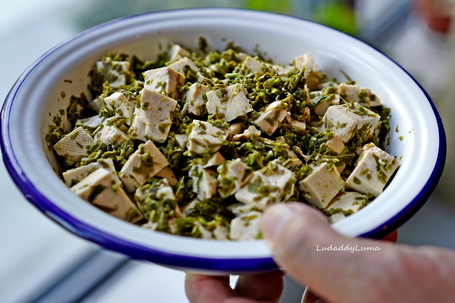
(1) Need to know how long the white tofu cube at 106,195 is before moving on. Use m.
Solution: 0.029
(2) Depth to the white tofu cube at 106,195, please. Use m.
Solution: 0.228
